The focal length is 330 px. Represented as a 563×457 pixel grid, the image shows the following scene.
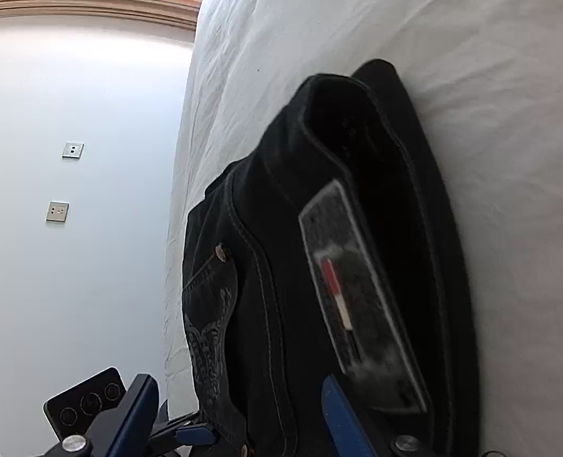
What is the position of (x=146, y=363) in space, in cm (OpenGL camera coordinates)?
(-47.7, -47.2, -103.0)

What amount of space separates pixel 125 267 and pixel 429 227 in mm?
1201

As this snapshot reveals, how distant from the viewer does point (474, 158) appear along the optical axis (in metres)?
0.10

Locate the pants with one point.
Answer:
(324, 329)

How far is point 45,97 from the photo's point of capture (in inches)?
47.38

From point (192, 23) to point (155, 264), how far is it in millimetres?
1598

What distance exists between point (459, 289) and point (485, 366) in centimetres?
2.6

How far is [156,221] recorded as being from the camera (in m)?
1.24

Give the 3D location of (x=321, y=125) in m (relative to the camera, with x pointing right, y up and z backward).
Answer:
(0.014, 0.036, -0.110)

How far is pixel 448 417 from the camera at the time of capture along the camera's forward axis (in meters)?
0.08

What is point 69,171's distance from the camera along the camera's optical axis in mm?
1142

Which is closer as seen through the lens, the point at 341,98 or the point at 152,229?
the point at 341,98

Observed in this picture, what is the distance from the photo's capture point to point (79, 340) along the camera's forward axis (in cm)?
94.6

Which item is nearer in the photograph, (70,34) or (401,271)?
(401,271)

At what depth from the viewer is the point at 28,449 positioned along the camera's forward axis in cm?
69.2

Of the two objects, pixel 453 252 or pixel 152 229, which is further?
pixel 152 229

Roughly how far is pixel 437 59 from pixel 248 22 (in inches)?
12.66

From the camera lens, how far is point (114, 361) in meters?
0.98
